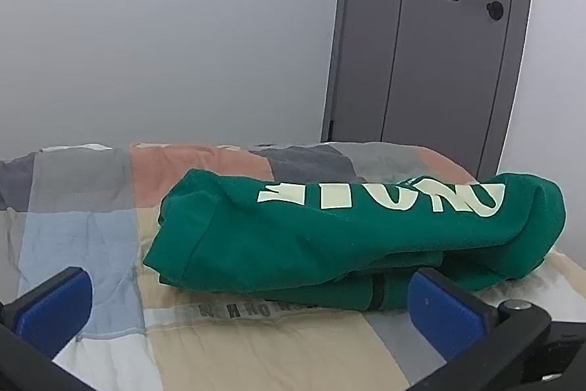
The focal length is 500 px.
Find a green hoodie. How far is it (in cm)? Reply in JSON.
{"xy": [328, 245], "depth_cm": 50.1}
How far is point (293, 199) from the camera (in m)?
0.55
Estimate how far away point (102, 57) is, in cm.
181.6
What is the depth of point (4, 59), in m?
1.68
